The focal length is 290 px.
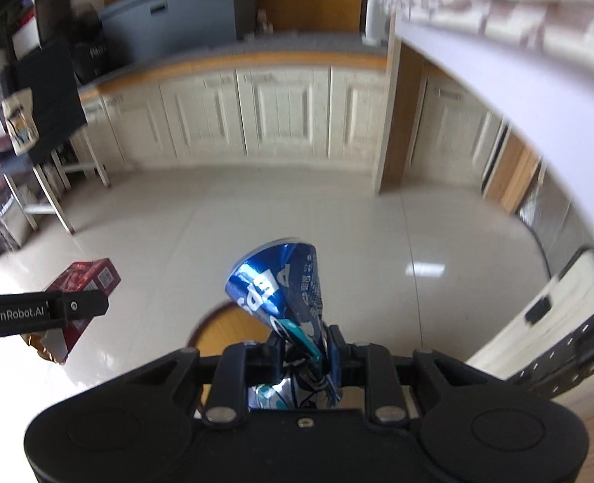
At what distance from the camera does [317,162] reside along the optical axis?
1.186 metres

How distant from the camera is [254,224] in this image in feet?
3.255

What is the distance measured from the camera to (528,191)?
89.6 cm

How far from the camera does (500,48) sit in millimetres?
133

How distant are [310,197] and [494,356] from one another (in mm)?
850

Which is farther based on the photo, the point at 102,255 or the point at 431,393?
the point at 102,255

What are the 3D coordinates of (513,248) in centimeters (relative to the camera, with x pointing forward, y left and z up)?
(86.3, -80.8, -1.4)

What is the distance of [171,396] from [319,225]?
922 mm

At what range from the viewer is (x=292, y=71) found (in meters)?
0.905

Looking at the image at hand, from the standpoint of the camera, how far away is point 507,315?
68.6 centimetres

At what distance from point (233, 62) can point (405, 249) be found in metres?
0.886

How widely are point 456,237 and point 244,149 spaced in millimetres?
914

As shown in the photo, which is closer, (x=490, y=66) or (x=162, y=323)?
(x=490, y=66)

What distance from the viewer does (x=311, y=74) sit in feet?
2.978

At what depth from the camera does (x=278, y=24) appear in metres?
1.193

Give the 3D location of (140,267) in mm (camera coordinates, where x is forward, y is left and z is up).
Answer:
(883, 535, -80)

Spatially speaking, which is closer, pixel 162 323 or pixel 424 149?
pixel 162 323

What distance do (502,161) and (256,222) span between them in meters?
1.005

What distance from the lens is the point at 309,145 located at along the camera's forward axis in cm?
113.1

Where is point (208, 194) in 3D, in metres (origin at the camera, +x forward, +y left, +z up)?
(1.128, 0.358, 0.195)

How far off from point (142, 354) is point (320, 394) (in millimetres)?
749

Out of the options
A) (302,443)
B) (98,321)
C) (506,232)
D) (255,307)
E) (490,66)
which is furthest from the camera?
(506,232)

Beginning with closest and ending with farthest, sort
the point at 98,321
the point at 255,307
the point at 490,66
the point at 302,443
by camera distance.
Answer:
the point at 302,443, the point at 255,307, the point at 490,66, the point at 98,321
